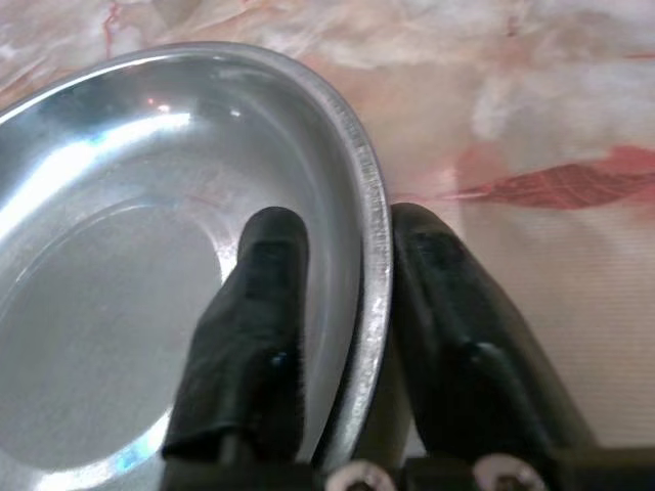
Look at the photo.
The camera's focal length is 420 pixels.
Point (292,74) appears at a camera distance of thirteen centimetres.
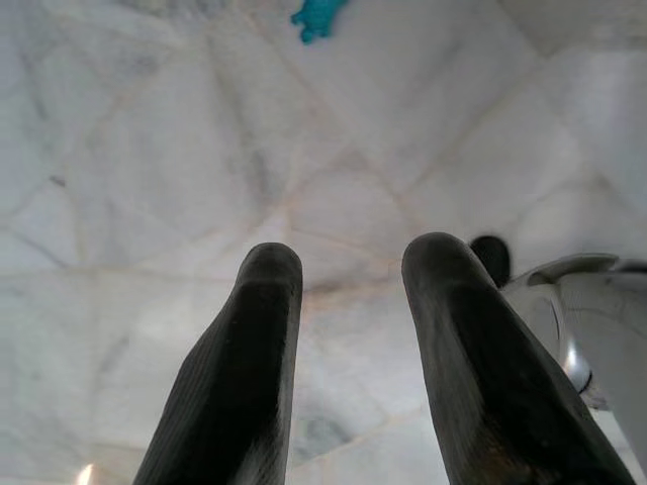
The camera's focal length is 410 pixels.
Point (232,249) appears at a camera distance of sixty-six centimetres.
